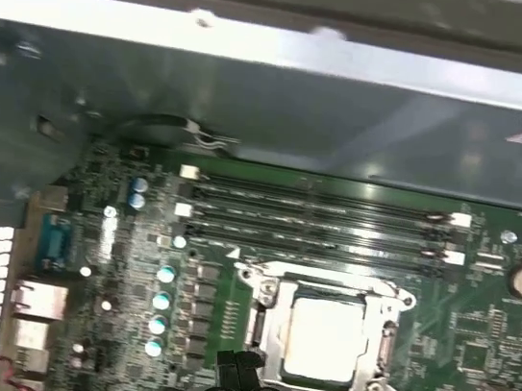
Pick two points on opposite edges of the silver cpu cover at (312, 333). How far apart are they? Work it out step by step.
True size ≈ 8.2 cm
Edges: (249, 323), (392, 347)
Apparent size = √((392 − 249)² + (347 − 323)²) = 145 px
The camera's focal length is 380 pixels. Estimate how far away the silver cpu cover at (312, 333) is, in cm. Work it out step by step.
Depth = focal length × true size / apparent size = 380 × 8.2 / 145 = 21.5 cm
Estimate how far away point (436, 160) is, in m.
0.155
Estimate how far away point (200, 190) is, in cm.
20.6
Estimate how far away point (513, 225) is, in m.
0.219
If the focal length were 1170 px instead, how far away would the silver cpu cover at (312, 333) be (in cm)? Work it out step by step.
Depth = focal length × true size / apparent size = 1170 × 8.2 / 145 = 66.2 cm
